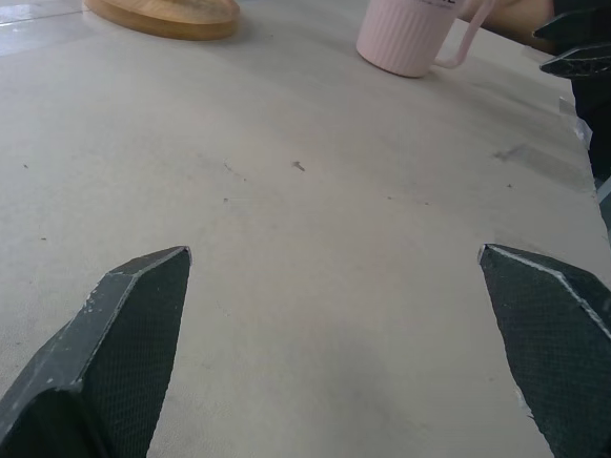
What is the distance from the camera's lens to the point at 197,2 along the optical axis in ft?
1.135

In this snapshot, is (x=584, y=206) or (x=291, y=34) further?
(x=291, y=34)

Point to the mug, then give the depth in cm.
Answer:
(420, 29), 35.1 cm

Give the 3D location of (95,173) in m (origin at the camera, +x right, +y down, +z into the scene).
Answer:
(-0.094, -0.025, 0.183)

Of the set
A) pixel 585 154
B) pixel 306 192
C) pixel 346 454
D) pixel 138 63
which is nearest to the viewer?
pixel 346 454

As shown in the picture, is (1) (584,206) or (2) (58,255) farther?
(1) (584,206)

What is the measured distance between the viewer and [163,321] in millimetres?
84

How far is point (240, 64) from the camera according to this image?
30.7 centimetres

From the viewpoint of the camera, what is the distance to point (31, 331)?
0.411ft

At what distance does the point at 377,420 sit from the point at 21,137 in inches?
7.69

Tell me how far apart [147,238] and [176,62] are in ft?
0.559

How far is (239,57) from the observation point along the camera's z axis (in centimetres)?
31.8

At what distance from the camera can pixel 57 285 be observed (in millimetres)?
139

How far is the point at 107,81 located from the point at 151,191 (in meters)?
0.104

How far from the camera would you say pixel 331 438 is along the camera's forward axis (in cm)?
12.5

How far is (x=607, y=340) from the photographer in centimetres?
6.2

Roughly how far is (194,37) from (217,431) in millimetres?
292

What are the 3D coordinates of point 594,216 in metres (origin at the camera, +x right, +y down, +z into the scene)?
(0.197, -0.008, 0.280)
